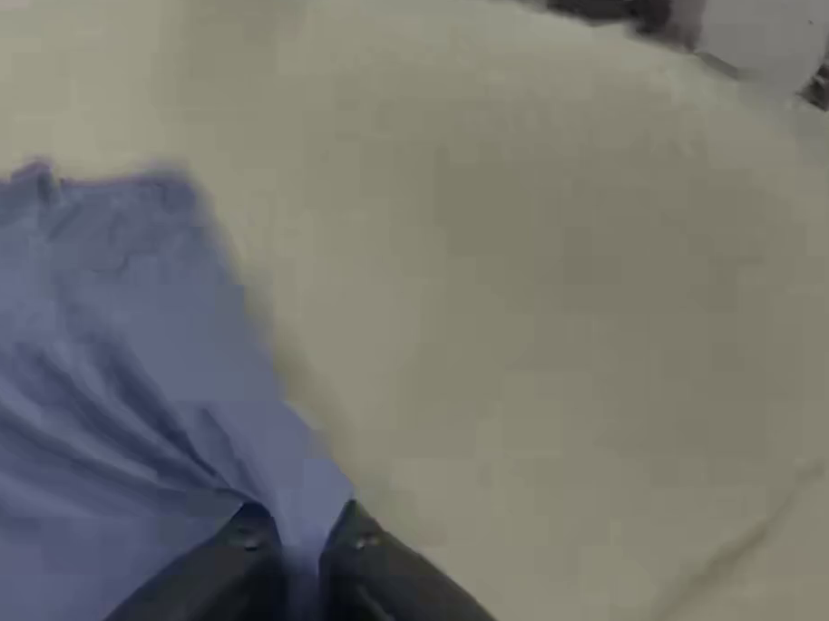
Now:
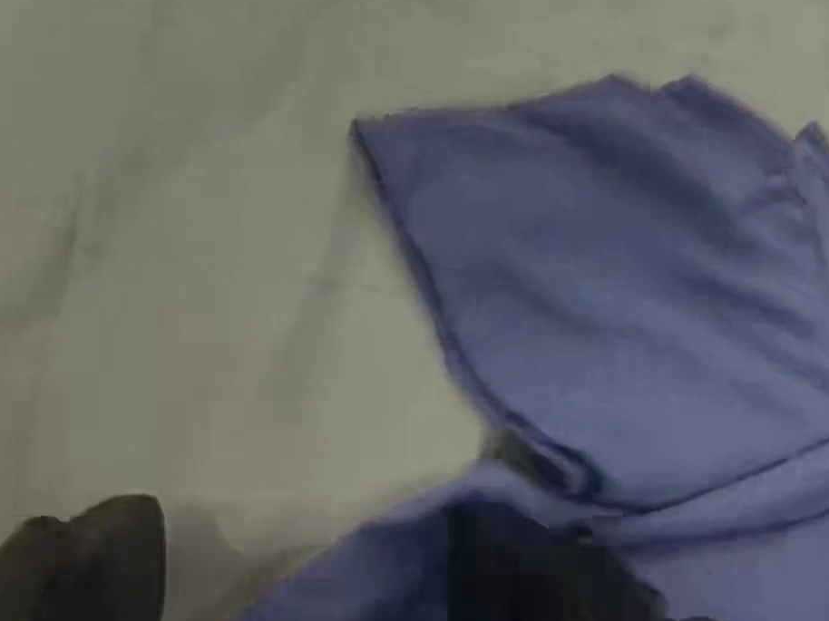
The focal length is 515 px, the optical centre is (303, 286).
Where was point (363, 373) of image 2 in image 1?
[636, 533]
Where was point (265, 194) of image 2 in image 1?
[568, 439]
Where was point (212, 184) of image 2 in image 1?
[540, 434]
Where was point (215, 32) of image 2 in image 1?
[504, 328]
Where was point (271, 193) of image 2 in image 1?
[571, 438]
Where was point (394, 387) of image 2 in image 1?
[651, 538]
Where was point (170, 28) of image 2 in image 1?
[476, 323]
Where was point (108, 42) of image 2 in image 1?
[440, 331]
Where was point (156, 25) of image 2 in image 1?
[466, 320]
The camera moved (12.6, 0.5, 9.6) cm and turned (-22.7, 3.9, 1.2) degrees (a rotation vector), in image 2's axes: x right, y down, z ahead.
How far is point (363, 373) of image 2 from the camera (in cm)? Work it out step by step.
In image 1: (636, 533)
Lens distortion: too large to triangulate
Depth by eye ~ 13.1 cm
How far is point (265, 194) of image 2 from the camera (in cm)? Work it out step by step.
In image 1: (568, 439)
Lens distortion: too large to triangulate
Depth by eye ~ 14.8 cm
